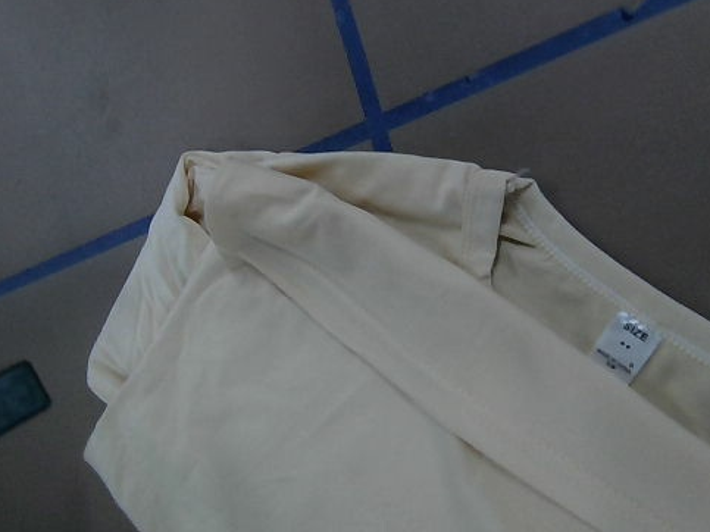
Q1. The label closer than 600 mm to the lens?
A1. yes

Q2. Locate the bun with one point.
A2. I can't see the bun here.

